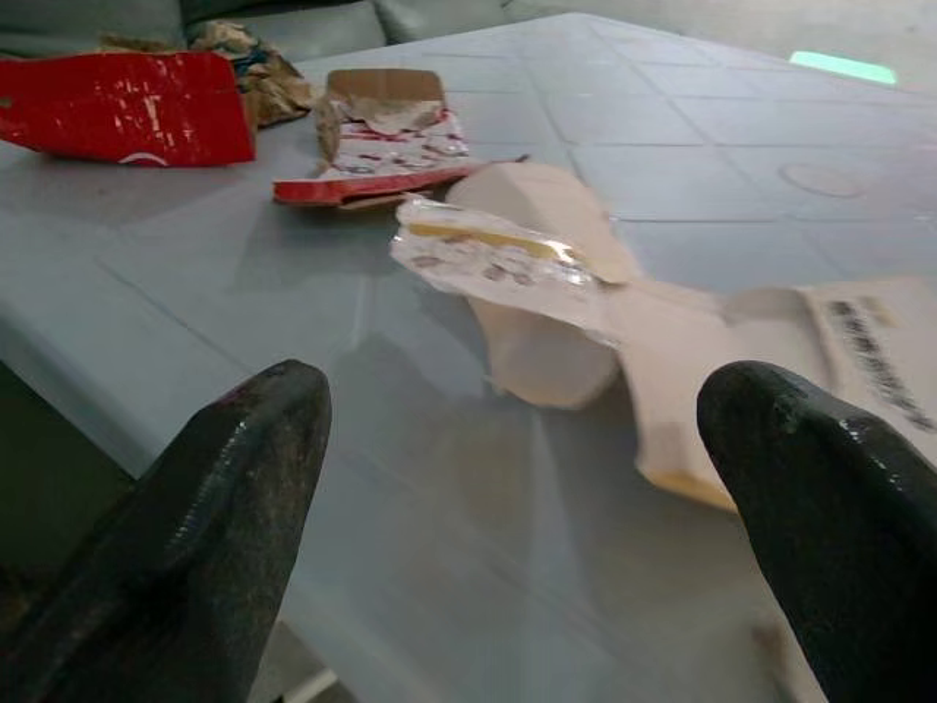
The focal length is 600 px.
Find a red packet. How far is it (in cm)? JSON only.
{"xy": [122, 109], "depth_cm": 27.8}
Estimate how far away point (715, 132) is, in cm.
45.2
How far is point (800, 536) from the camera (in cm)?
7.5
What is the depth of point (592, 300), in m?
0.169
